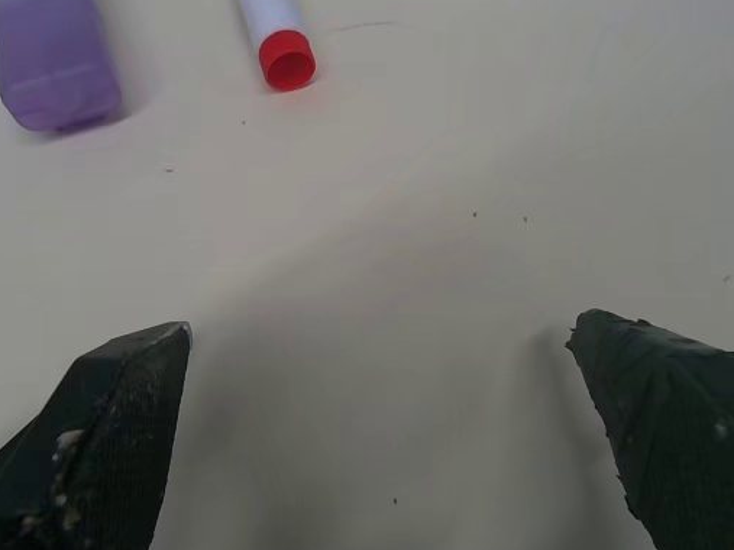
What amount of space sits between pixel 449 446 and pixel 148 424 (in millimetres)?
61

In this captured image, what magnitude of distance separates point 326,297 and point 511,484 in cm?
5.4

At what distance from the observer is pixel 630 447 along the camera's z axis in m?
0.085

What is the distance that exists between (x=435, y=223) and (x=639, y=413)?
0.067m

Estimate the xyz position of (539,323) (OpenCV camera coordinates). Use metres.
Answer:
(0.038, 0.011, 0.127)

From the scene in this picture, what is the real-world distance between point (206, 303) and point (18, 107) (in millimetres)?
67

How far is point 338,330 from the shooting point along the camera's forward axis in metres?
0.124

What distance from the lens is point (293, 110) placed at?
15.1 cm

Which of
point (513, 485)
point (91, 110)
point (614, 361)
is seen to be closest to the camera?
point (614, 361)

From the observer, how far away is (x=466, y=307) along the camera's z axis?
128 millimetres

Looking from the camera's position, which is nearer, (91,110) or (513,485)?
(513,485)

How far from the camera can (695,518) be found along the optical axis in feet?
0.230

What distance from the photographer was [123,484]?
0.069 meters

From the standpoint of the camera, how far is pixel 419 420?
116 mm

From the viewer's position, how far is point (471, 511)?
0.109m

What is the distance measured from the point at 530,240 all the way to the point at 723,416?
0.074m

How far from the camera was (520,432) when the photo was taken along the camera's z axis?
0.116 m

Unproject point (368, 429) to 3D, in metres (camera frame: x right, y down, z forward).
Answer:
(0.000, 0.031, 0.115)

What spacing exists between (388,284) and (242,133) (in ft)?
0.186

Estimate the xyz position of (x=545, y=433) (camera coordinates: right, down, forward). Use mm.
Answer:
(36, 32, 116)

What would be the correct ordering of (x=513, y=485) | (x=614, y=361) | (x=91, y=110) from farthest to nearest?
(x=91, y=110)
(x=513, y=485)
(x=614, y=361)

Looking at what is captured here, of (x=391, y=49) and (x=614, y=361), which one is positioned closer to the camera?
(x=614, y=361)

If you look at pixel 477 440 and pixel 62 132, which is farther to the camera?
pixel 62 132
